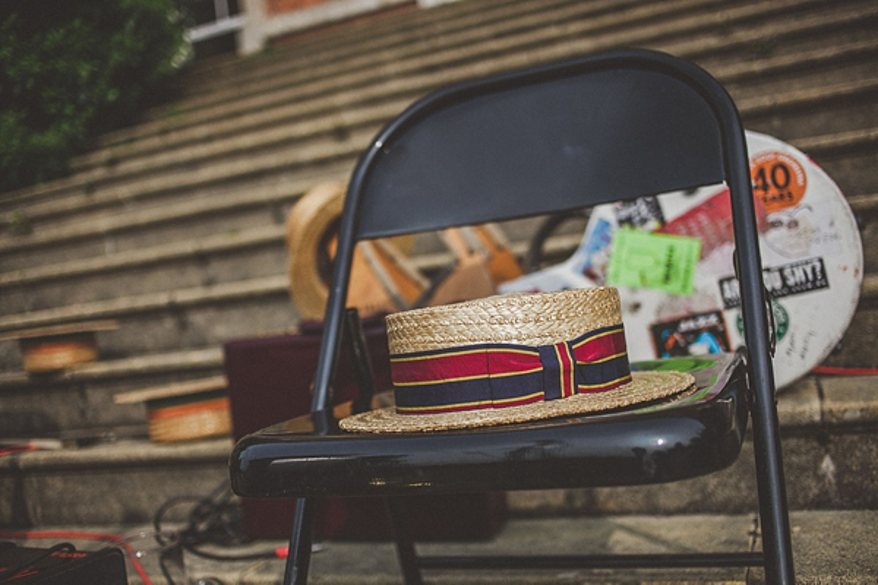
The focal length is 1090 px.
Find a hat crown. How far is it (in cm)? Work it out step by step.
Pixel: (507, 319)
Opposite edges: (389, 334), (618, 307)
Size in the image = sqrt((618 - 389)^2 + (334 - 307)^2) = 231 px
Physical size: about 19.6 cm
Depth = focal length * physical size / size in the image = 1090 * 19.6 / 231 = 92.5 cm
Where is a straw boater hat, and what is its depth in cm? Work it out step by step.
Pixel: (512, 363)
Opposite edges: (343, 421), (688, 375)
Size in the image = sqrt((688 - 343)^2 + (421 - 375)^2) = 348 px
Physical size: about 29.7 cm
Depth = focal length * physical size / size in the image = 1090 * 29.7 / 348 = 93.0 cm
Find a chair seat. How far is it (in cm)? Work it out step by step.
Pixel: (507, 446)
Opposite edges: (234, 473), (744, 424)
Size in the image = sqrt((744 - 234)^2 + (473 - 424)^2) = 512 px
Physical size: about 39.1 cm
Depth = focal length * physical size / size in the image = 1090 * 39.1 / 512 = 83.2 cm
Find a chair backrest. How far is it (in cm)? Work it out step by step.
Pixel: (550, 160)
Opposite edges: (349, 195), (739, 129)
Size in the image = sqrt((739 - 349)^2 + (195 - 129)^2) = 396 px
Physical size: about 42.2 cm
Depth = focal length * physical size / size in the image = 1090 * 42.2 / 396 = 116.2 cm
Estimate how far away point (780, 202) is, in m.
1.534
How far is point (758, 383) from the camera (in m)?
0.913
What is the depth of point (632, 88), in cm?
111.1
